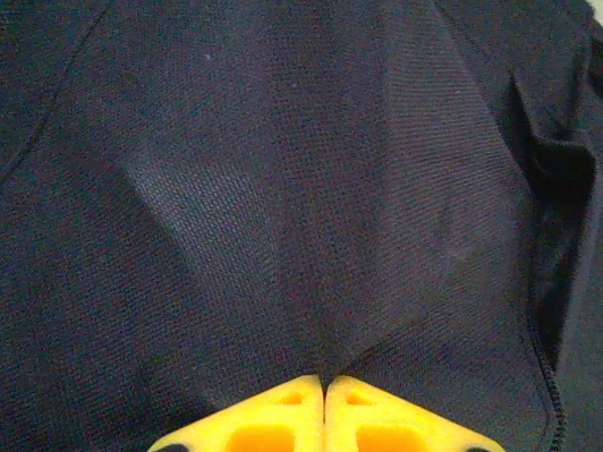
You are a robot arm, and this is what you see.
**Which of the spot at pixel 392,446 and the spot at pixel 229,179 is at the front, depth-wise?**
Between the spot at pixel 392,446 and the spot at pixel 229,179, the one more in the foreground is the spot at pixel 392,446.

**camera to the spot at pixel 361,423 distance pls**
The scene depth at the spot at pixel 361,423 is 70 mm.

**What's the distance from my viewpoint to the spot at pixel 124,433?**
The z-distance from the camera to the spot at pixel 124,433 is 109 mm.

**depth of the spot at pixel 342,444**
Judging by eye, the spot at pixel 342,444 is 64 mm from the camera.

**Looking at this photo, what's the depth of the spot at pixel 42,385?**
Seen from the camera, the spot at pixel 42,385 lies at a depth of 107 mm.

